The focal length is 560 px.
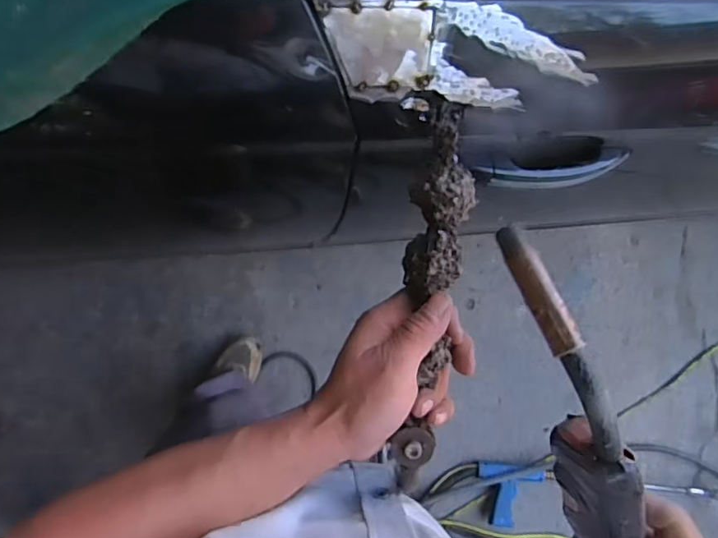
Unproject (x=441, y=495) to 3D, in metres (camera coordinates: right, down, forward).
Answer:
(0.195, 0.549, 1.335)

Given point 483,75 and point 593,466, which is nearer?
point 593,466

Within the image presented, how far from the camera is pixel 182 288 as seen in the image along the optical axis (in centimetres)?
132.1

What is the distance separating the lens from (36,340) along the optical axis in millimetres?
1248

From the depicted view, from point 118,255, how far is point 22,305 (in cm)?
23.5

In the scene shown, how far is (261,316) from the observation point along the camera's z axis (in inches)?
53.56

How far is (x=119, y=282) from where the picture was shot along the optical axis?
1286 mm

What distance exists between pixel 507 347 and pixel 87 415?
3.345 feet

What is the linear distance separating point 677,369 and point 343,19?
1.410 meters

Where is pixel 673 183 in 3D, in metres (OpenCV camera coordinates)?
(0.824, -0.221, 1.518)

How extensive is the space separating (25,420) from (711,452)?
168.2 centimetres

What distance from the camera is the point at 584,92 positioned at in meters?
0.541

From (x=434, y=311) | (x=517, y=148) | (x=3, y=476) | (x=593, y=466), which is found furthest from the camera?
(x=3, y=476)

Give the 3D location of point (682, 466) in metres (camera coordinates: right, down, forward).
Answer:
(0.819, 0.506, 1.437)

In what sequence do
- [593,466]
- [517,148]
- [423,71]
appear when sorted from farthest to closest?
1. [517,148]
2. [423,71]
3. [593,466]

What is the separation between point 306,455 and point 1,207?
1.153 metres

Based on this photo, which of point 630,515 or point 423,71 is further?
point 423,71

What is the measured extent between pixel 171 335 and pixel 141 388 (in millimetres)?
140

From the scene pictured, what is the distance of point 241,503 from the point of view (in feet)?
1.138

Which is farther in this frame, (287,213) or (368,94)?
(287,213)

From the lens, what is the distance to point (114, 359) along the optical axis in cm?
127.9

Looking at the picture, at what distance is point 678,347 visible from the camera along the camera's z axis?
1496 millimetres

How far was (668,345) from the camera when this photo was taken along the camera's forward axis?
1491 mm
